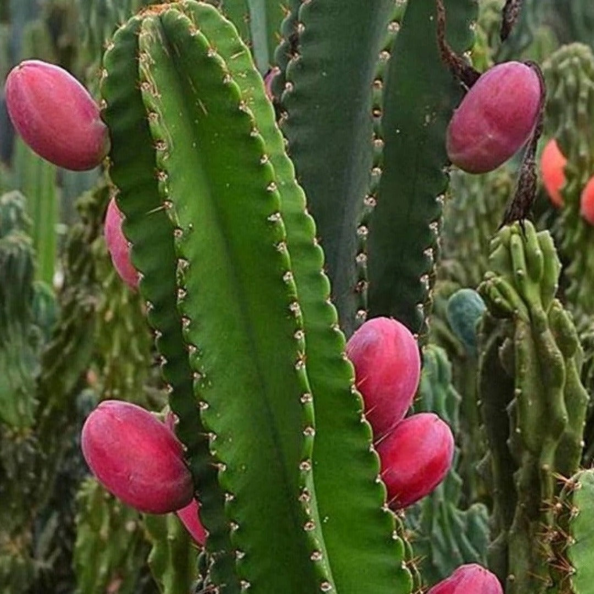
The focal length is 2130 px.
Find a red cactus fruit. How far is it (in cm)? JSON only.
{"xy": [384, 371], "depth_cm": 108.9}
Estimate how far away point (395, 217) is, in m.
1.22
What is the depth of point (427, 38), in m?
1.21
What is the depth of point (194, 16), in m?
1.07
